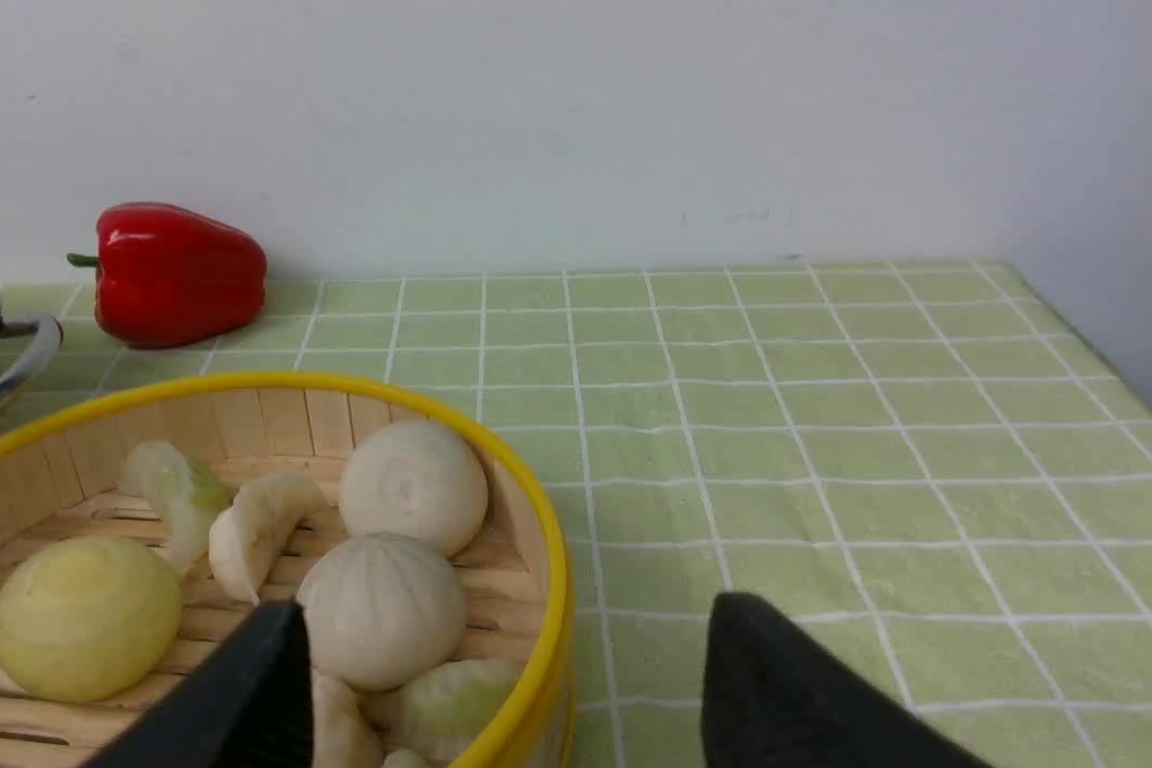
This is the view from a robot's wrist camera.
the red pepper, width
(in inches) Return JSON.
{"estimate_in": 3.5}

